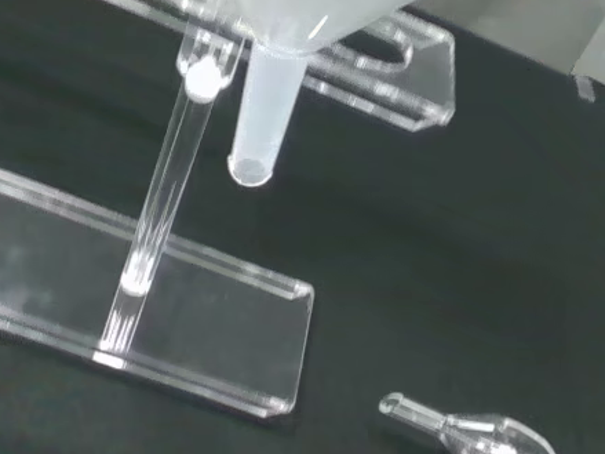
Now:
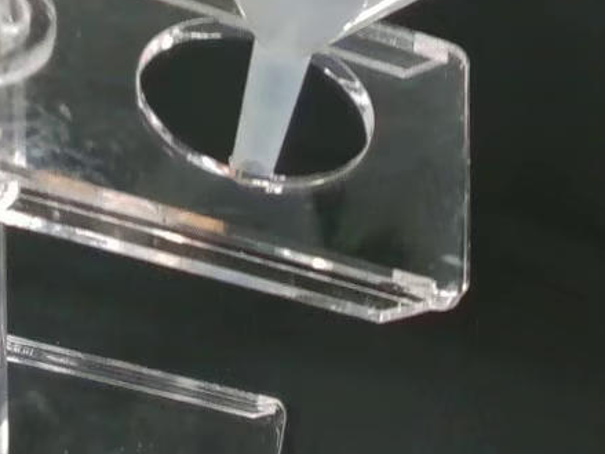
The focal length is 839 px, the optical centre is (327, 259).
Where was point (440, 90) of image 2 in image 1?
[439, 51]
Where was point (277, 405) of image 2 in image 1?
[308, 289]
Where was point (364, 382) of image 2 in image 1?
[361, 290]
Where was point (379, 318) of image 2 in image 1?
[414, 128]
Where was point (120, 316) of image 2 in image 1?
[206, 229]
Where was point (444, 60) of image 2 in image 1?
[441, 40]
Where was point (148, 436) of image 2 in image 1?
[228, 294]
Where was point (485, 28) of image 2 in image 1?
hidden
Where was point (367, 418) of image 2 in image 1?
[363, 309]
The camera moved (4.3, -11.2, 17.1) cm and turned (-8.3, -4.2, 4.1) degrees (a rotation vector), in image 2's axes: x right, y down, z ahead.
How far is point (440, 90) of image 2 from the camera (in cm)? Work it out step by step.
Same point in image 1: (439, 51)
Lens distortion: small
Without the rotation = (439, 51) rotated by (8.3, 4.2, -4.1) degrees = (489, -98)
Shift in y = -98 - 90 = -188 px
Pixels from centre = -98 - 259 = -357 px
Depth = (focal length × move down - pixels from centre × move ahead) / shift = (839 × (-11.2) - (-357) × 17.1) / (-188) = (-9396.8 - (-6104.7)) / (-188) = -3292.1 / (-188) = 17.5 cm
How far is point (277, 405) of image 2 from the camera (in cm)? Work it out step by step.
Same point in image 1: (308, 289)
Lens distortion: small
Without the rotation = (308, 289) rotated by (8.3, 4.2, -4.1) degrees = (367, 166)
Shift in y = 166 - 405 = -239 px
Pixels from centre = 166 - 259 = -93 px
Depth = (focal length × move down - pixels from centre × move ahead) / shift = (839 × (-11.2) - (-93) × 17.1) / (-239) = (-9396.8 - (-1590.3)) / (-239) = -7806.5 / (-239) = 32.7 cm
